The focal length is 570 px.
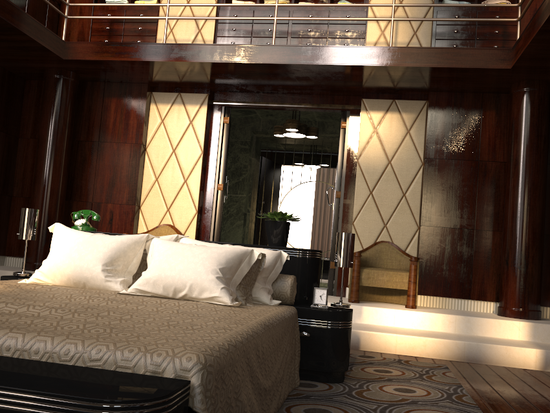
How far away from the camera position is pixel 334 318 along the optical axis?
2830 mm

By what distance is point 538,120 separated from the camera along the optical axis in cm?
469

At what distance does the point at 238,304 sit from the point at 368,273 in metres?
2.61

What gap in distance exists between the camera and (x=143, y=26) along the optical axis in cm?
592

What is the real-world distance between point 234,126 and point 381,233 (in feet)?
9.15

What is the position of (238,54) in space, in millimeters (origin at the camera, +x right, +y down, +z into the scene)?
(-313, -1291, 4873)

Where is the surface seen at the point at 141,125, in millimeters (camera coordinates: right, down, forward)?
(-1316, -801, 5649)

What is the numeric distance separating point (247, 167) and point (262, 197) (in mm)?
494

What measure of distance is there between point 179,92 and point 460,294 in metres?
3.29

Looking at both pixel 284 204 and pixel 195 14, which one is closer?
pixel 195 14

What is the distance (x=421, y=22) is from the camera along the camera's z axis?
5407 millimetres

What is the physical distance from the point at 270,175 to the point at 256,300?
15.8ft

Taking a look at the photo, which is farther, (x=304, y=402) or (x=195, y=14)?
(x=195, y=14)

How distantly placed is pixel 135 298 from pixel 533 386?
2359 mm

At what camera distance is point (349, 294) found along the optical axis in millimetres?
4801

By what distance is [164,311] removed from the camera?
1949 mm

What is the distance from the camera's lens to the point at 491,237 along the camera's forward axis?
5016 millimetres

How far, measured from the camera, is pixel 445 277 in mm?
5048

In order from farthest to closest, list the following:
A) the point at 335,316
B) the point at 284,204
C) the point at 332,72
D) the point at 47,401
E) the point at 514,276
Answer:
the point at 284,204
the point at 332,72
the point at 514,276
the point at 335,316
the point at 47,401

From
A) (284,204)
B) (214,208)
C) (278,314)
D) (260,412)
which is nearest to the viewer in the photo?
(260,412)

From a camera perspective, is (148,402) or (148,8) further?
(148,8)

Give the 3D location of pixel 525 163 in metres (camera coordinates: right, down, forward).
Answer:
(2.02, -0.35, 4.67)

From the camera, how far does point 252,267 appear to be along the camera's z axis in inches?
107
